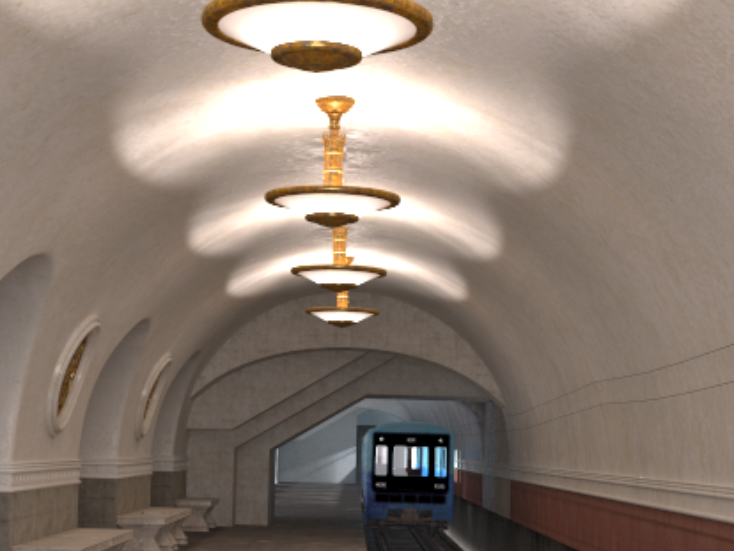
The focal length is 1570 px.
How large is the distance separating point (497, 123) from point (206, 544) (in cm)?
1223

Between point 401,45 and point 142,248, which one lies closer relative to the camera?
point 401,45

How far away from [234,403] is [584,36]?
1878 centimetres

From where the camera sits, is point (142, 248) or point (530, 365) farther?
point (530, 365)

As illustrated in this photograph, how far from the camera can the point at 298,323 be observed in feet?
85.3

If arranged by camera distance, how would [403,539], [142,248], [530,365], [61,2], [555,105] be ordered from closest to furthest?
[61,2] → [555,105] → [142,248] → [530,365] → [403,539]

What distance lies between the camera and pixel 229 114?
38.5 feet

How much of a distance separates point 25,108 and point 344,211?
3043mm

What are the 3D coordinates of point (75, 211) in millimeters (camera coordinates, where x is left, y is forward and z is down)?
(2200, 11826, -480)

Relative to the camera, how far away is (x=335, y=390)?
91.1ft

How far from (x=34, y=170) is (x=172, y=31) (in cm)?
161

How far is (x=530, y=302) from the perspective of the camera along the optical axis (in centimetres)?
1754

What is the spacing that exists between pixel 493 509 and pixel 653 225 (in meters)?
19.3

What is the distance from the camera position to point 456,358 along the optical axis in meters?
26.0

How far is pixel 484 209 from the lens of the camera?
14.8m

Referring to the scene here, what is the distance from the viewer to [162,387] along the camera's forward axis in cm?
2148

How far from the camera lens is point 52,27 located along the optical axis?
824cm

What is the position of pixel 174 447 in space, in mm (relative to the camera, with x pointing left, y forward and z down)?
(3125, 25344, 2793)

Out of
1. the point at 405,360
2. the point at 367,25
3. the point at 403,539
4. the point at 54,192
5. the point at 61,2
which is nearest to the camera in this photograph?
the point at 367,25

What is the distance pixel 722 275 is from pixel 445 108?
2566 millimetres

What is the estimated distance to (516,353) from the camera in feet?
70.3

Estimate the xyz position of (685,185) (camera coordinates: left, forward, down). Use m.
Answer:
(-1.92, 9.59, -0.54)

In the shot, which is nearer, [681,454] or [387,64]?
[387,64]
